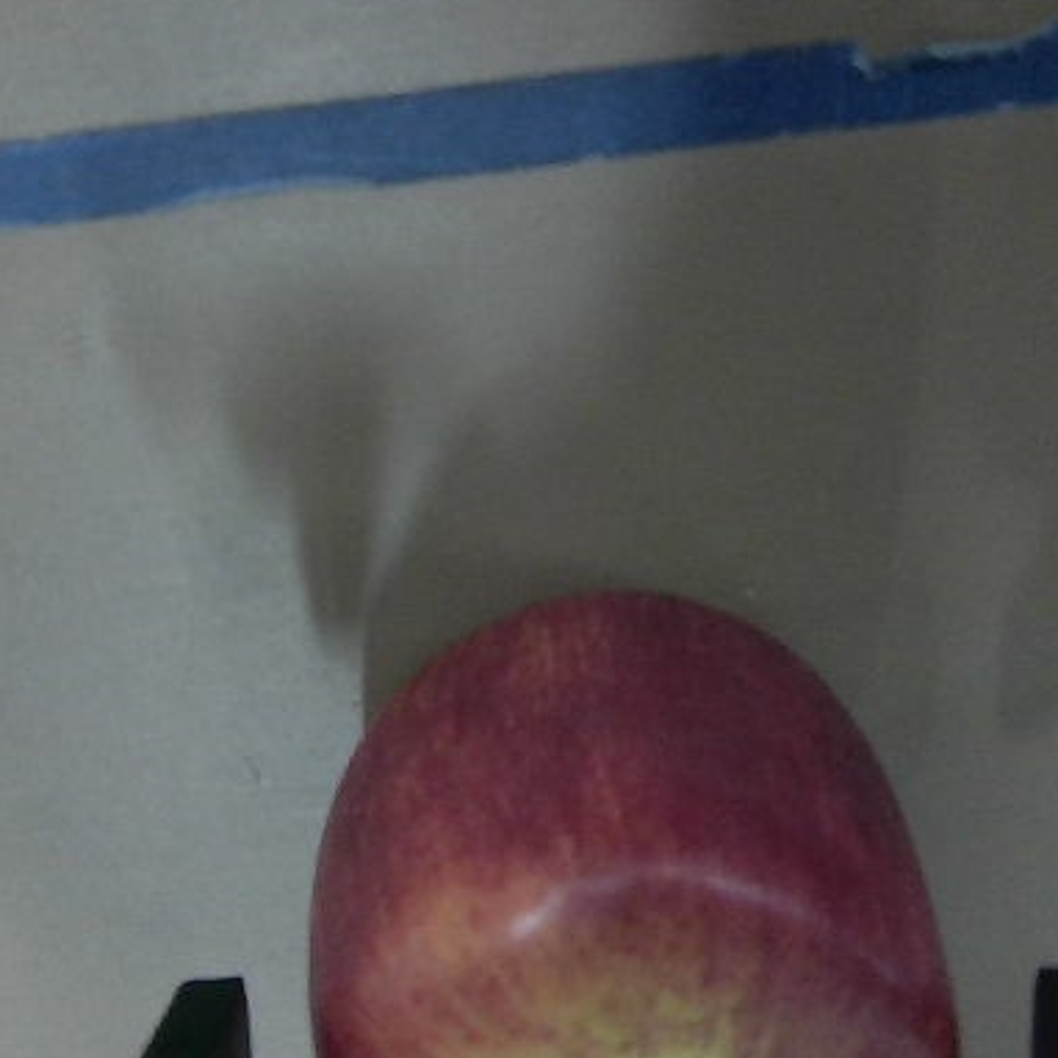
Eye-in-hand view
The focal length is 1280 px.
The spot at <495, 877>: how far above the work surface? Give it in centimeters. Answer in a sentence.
It's 5.6cm up.
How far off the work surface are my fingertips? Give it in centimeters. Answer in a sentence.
The drop is 3.6cm.
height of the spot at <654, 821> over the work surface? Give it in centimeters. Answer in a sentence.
It's 5.2cm up.
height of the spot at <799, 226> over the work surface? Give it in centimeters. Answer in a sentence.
Its height is 0.0cm.
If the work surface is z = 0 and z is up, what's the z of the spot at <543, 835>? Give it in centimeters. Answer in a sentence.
It's 5.3cm up.
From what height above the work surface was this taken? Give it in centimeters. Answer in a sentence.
It's 15.5cm up.
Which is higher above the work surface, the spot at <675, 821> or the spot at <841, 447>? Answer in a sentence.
It's the spot at <675, 821>.
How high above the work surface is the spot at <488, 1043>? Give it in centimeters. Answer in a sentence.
Its height is 6.4cm.
